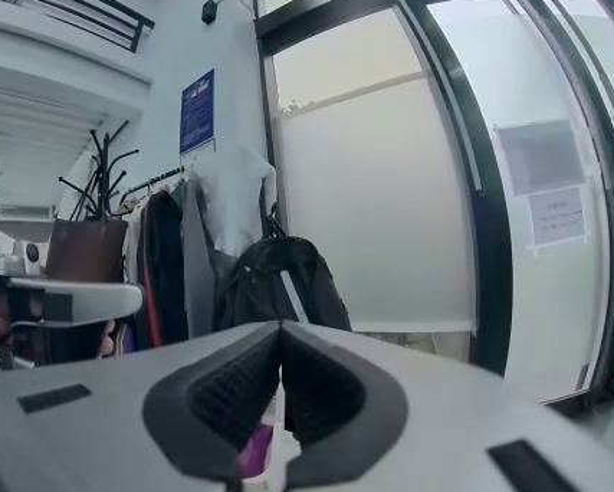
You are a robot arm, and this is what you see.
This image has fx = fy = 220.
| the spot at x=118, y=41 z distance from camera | 1.068 m. |
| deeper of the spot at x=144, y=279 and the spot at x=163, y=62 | The spot at x=163, y=62. |
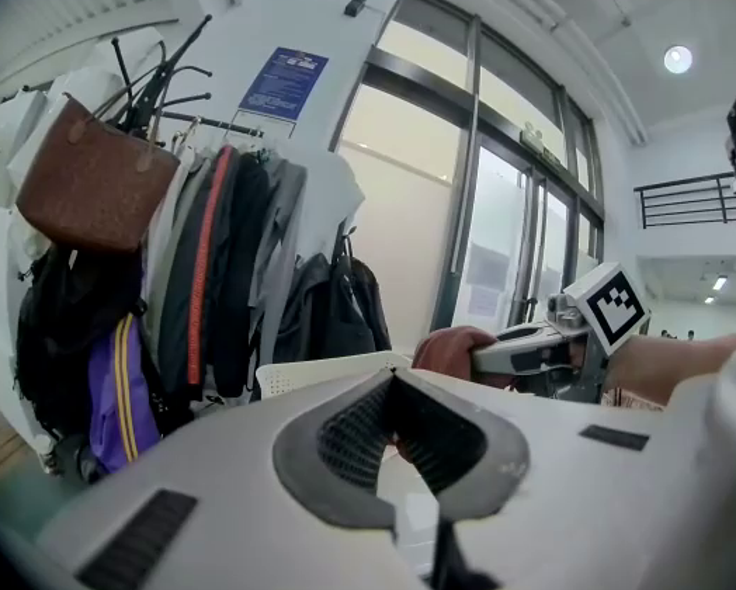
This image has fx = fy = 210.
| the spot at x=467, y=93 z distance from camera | 1.140 m. |
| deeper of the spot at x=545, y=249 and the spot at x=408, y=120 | The spot at x=545, y=249. |
